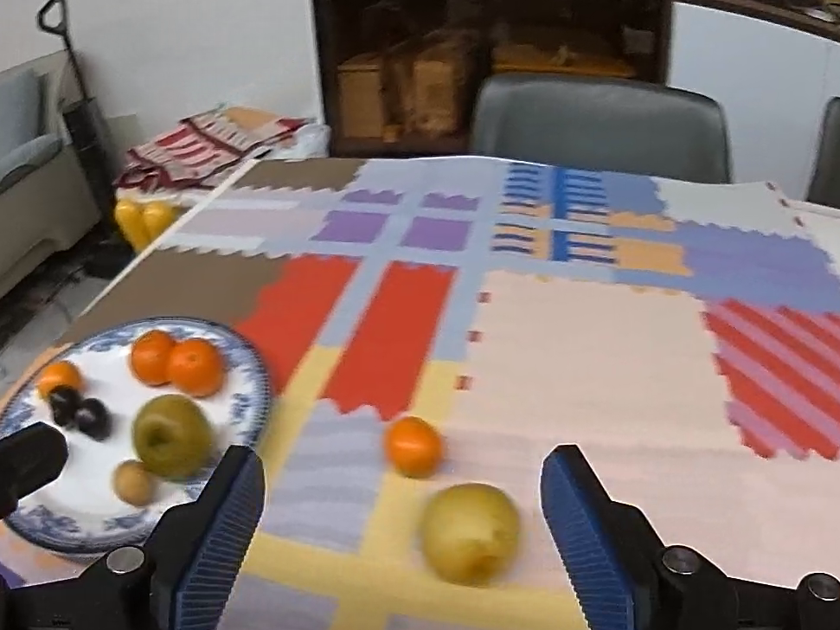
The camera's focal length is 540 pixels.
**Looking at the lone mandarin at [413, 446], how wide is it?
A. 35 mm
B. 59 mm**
A

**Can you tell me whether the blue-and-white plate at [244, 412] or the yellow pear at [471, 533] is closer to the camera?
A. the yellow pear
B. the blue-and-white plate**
A

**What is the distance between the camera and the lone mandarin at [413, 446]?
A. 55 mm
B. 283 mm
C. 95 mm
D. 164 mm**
B

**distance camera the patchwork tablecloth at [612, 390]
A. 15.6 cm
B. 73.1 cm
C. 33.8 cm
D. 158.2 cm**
C

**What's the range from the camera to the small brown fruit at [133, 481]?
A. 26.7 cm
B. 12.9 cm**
A

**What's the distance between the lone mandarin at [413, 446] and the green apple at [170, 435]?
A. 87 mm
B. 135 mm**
B

